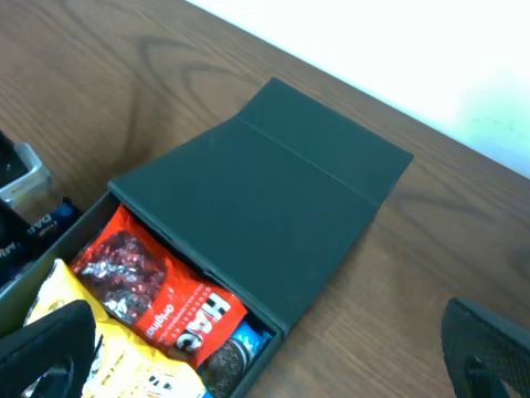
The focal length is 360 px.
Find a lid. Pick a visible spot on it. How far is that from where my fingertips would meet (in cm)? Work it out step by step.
Where the fingertips would meet: at (262, 328), depth ≈ 9.5 cm
Lid: at (262, 197), depth ≈ 35.1 cm
Ahead = object depth - fingertip depth = 35.1 - 9.5 = 25.6 cm
Right of the fingertips ≈ 0.0 cm
Down from the fingertips ≈ -3.5 cm
Straight-line distance = √(ahead² + right² + down²) = √(25.6² + 0.0² + (-3.5)²) = 25.8 cm
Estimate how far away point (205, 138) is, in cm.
39.6
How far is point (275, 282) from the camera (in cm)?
28.5
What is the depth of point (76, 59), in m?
0.501
